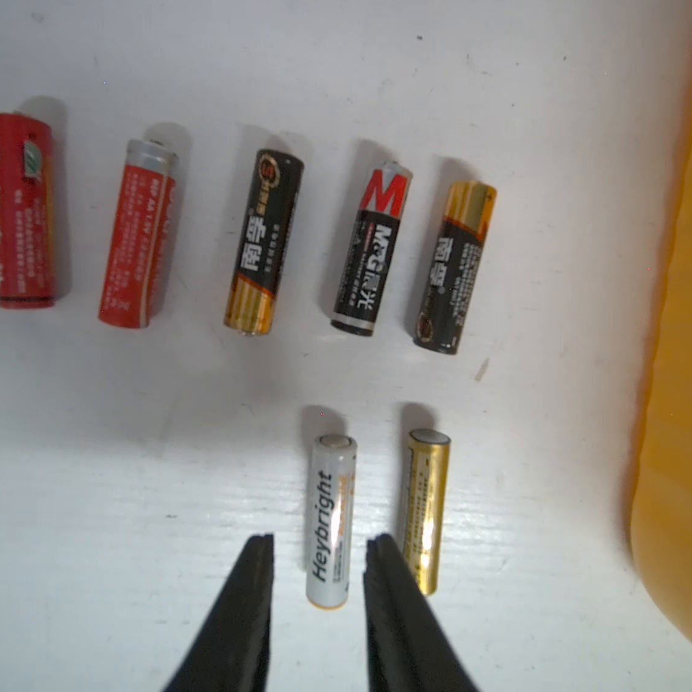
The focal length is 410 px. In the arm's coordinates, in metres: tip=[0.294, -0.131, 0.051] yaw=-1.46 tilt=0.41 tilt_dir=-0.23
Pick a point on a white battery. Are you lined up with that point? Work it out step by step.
White battery: pixel (331, 520)
Going straight down, the gripper lands at: (309, 486)
Error right in the image ≈ 0.006 m
Error up in the image ≈ -0.010 m
Image right, in the arm's axes = (cos(yaw), sin(yaw)) = (cos(-1.46), sin(-1.46)) = (0.111, -0.994)
Image up, in the arm's axes = (-sin(yaw), cos(yaw)) = (0.994, 0.111)
Move = error right * image right + error up * image up = 0.006 * (0.111, -0.994) + (-0.010) * (0.994, 0.111) = (-0.009, -0.007) m
Target = tip + move = (0.294, -0.131) + (-0.009, -0.007) = (0.285, -0.138) m
Distance to move = sqrt((-0.009)^2 + (-0.007)^2) = 0.011 m
Lined up (within 0.02 m)? 0.011 < 0.02, so yes
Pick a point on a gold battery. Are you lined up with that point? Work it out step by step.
Gold battery: pixel (425, 511)
Going straight down, the gripper lands at: (309, 486)
Error right in the image ≈ 0.036 m
Error up in the image ≈ -0.009 m
Image right, in the arm's axes = (cos(yaw), sin(yaw)) = (cos(-1.46), sin(-1.46)) = (0.111, -0.994)
Image up, in the arm's axes = (-sin(yaw), cos(yaw)) = (0.994, 0.111)
Move = error right * image right + error up * image up = 0.036 * (0.111, -0.994) + (-0.009) * (0.994, 0.111) = (-0.005, -0.037) m
Target = tip + move = (0.294, -0.131) + (-0.005, -0.037) = (0.289, -0.168) m
Distance to move = sqrt((-0.005)^2 + (-0.037)^2) = 0.037 m
Lined up (within 0.02 m)? 0.037 >= 0.02, so no
